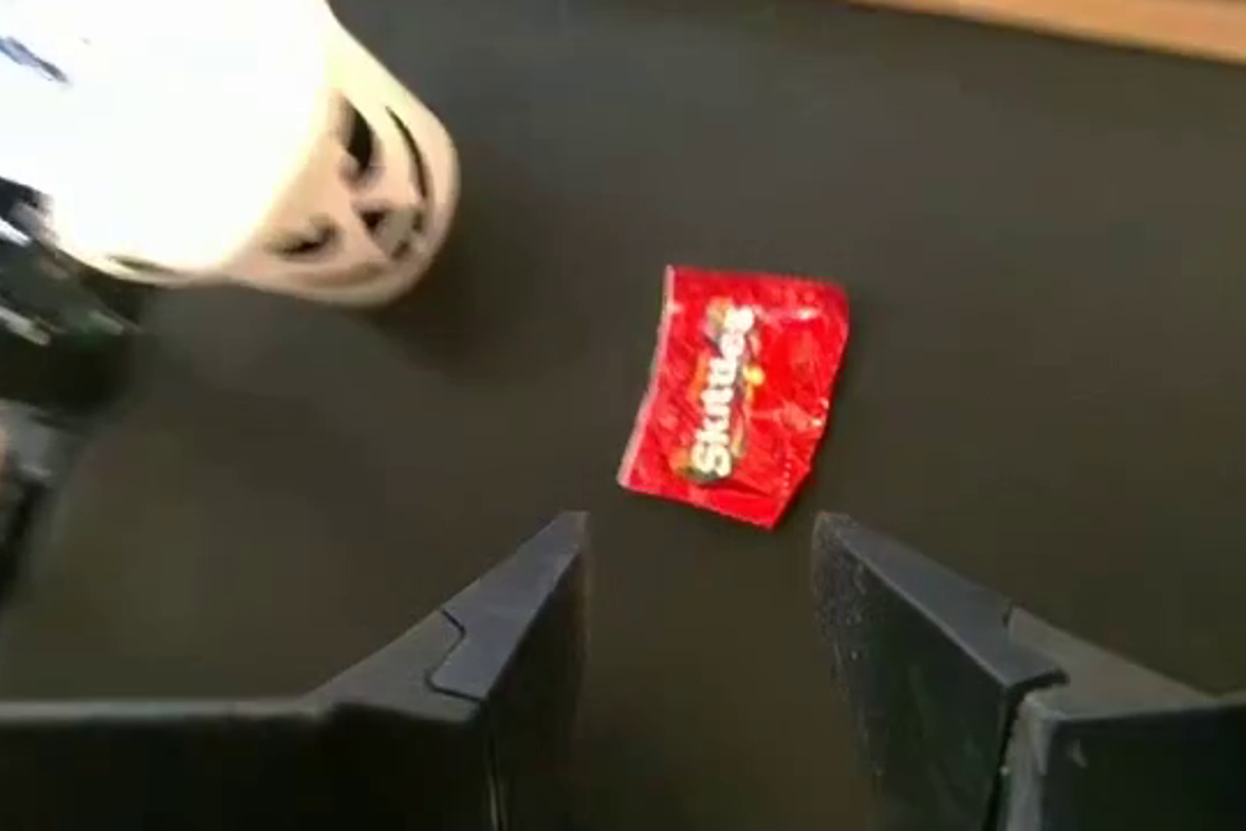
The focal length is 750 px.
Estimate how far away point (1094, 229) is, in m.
0.221
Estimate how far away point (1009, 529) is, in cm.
21.7
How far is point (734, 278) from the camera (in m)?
0.270
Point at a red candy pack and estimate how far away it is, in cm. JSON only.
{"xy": [737, 393], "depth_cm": 26.2}
